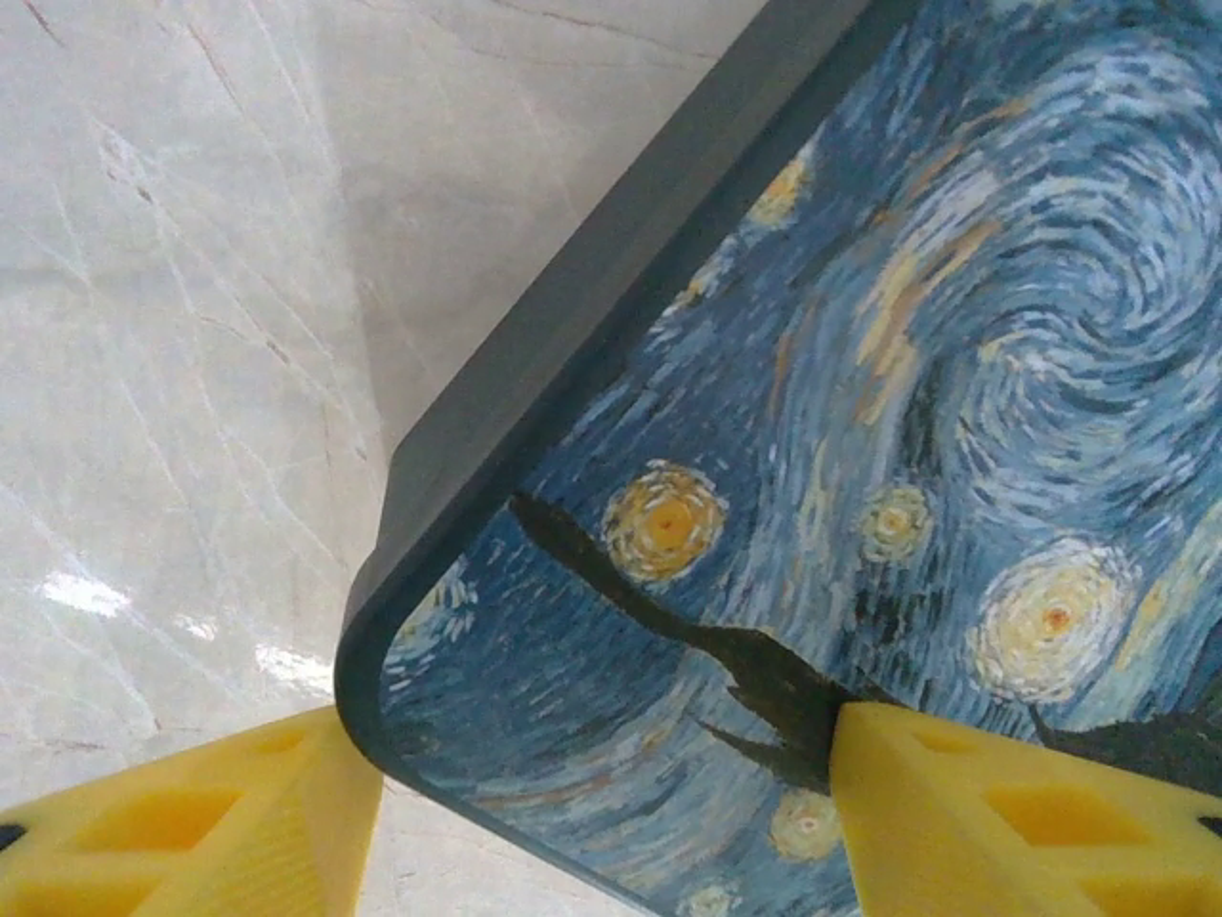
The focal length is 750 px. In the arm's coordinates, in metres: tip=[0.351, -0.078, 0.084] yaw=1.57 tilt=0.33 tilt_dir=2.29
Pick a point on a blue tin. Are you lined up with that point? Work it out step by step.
Blue tin: at (860, 383)
Going straight down, the gripper lands at: (606, 744)
Error right in the image ≈ 0.025 m
Error up in the image ≈ 0.045 m
Image right, in the arm's axes = (cos(yaw), sin(yaw)) = (cos(1.57), sin(1.57)) = (0.001, 1.000)
Image up, in the arm's axes = (-sin(yaw), cos(yaw)) = (-1.000, 0.001)
Move = error right · image right + error up · image up = 0.025 · (0.001, 1.000) + 0.045 · (-1.000, 0.001) = (-0.045, 0.025) m
New position = tip + move = (0.351, -0.078) + (-0.045, 0.025) = (0.306, -0.053) m
Distance to move = √((-0.045)² + 0.025²) = 0.051 m
Lined up (within 0.02 m)? 0.051 ≥ 0.02, so no
